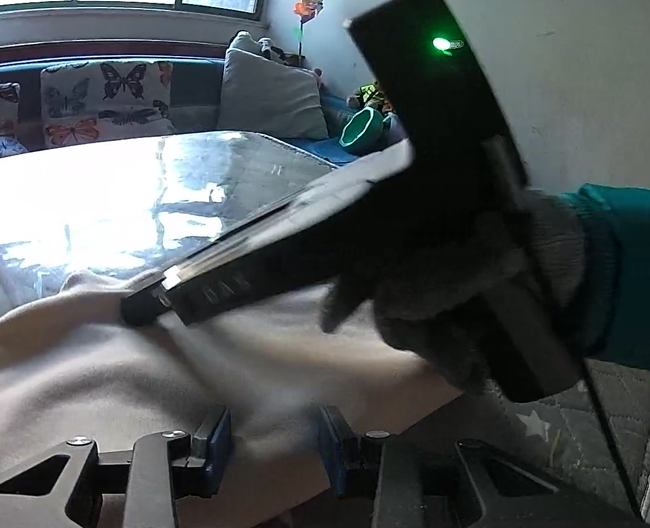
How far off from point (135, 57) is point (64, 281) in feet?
6.463

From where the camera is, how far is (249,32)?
287.8cm

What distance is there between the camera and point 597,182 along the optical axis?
1644 millimetres

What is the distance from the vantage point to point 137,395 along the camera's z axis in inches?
6.09

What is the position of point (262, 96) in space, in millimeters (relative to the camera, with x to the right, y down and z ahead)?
(-312, -899, 2145)

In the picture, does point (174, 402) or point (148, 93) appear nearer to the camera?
point (174, 402)

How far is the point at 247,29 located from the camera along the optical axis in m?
2.861

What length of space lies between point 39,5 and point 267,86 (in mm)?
1570

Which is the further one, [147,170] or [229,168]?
[229,168]

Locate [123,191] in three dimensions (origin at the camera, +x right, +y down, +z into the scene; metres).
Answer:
(-0.202, -0.078, 0.399)

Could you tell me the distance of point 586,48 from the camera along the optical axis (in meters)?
1.514

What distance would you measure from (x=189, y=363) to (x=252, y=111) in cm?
215.8

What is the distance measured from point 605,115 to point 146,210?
196.1cm

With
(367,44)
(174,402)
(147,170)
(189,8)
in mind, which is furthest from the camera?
(189,8)

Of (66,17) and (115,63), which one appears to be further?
(66,17)

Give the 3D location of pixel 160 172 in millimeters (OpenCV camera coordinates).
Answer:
(-187, -110, 465)

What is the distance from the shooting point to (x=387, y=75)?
0.385ft

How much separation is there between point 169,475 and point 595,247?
166 mm

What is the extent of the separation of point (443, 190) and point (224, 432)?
0.323ft

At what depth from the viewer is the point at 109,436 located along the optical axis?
132 millimetres

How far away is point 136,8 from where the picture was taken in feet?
7.241

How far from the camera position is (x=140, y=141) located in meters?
0.574

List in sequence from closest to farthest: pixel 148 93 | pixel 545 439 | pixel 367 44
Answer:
pixel 367 44 < pixel 545 439 < pixel 148 93
